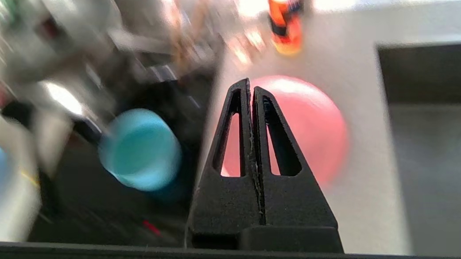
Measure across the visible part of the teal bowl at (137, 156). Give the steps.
Actual size ≈ 11.4 cm
Edge pixels: (118, 179), (166, 124)
Apparent size = √((166 - 118)² + (179 - 124)²) = 73 px
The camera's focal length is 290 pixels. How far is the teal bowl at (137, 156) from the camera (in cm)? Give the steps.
Depth = focal length × actual size / apparent size = 290 × 11.4 / 73 = 45.3 cm
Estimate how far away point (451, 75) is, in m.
0.56
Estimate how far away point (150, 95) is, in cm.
56.9
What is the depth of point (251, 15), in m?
0.59
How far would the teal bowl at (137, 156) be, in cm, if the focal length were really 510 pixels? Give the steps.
Depth = focal length × actual size / apparent size = 510 × 11.4 / 73 = 79.6 cm
